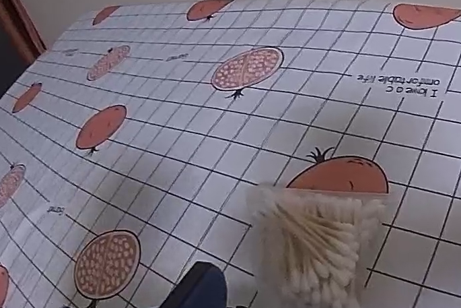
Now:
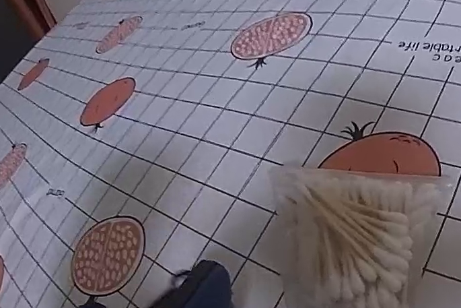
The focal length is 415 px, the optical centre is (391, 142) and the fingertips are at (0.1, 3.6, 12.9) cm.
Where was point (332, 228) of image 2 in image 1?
[295, 236]
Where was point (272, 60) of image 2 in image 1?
[248, 92]
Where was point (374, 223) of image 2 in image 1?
[328, 232]
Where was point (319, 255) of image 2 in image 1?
[285, 258]
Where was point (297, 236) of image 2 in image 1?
[267, 244]
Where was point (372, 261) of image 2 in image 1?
[326, 261]
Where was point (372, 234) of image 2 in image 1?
[326, 241]
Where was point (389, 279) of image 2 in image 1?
[339, 276]
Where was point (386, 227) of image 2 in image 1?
[337, 235]
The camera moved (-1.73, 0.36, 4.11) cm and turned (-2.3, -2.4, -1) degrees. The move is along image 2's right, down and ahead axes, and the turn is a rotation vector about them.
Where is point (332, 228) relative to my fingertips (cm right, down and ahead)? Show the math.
Same point in image 1: (295, 236)
Lens distortion: too large to triangulate
Depth ≈ 17.1 cm
Right of the camera = (x - centre x) × depth / focal length = (332 - 391) × 17.1 / 415 = -2.4 cm
Down from the camera = (y - centre y) × depth / focal length = (228 - 142) × 17.1 / 415 = 3.5 cm
From the fingertips = (right, down, depth) - fingertips = (-2.4, 3.5, 17.1) - (0.1, 3.6, 12.9) = (-2.5, -0.1, 4.2) cm
Between the fingers? no
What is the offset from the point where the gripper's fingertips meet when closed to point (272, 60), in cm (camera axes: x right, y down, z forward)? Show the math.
Same point in image 1: (248, 92)
Lens distortion: too large to triangulate
Depth ≈ 30.6 cm
Right of the camera ≈ -9.2 cm
Down from the camera ≈ -6.2 cm
From the fingertips = (right, down, depth) - fingertips = (-9.2, -6.2, 30.6) - (0.1, 3.6, 12.9) = (-9.3, -9.8, 17.7) cm
Between the fingers? no
